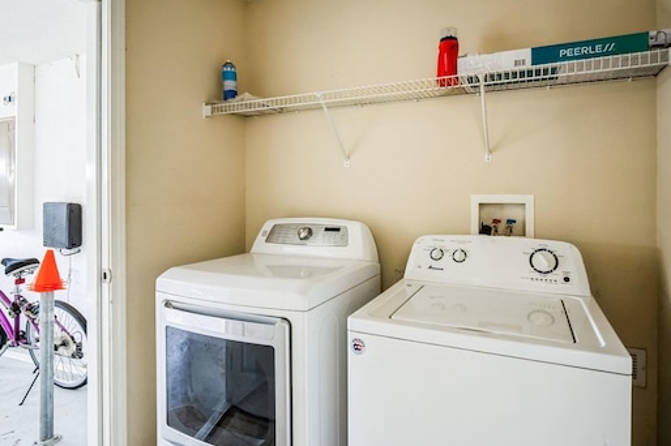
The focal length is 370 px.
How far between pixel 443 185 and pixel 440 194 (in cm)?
5

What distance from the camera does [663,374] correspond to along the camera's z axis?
1.37m

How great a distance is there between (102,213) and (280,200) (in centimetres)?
91

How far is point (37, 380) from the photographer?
2.87 meters

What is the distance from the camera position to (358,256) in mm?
1757

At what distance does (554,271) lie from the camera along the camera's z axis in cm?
138

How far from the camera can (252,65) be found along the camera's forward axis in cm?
226

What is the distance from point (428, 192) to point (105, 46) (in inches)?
60.3

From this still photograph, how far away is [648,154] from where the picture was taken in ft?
4.65

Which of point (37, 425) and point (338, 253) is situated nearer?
point (338, 253)

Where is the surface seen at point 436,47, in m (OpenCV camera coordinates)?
(0.50, -0.86, 1.76)

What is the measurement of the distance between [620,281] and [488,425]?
99 centimetres

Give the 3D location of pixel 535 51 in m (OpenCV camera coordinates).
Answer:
(0.75, -0.64, 1.33)

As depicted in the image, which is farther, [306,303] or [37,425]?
[37,425]

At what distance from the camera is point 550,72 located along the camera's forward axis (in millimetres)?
1361

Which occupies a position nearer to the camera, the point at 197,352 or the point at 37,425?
the point at 197,352

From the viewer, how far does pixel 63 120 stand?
2.93 meters

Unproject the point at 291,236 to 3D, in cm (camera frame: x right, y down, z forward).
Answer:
(-23, 7, 195)

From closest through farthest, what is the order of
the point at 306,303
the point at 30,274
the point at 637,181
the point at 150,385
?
the point at 306,303 → the point at 637,181 → the point at 150,385 → the point at 30,274

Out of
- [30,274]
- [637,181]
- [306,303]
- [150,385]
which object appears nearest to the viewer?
[306,303]

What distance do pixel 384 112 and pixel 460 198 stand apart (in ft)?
1.94

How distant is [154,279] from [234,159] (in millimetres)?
827

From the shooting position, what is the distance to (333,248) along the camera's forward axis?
1.82 metres
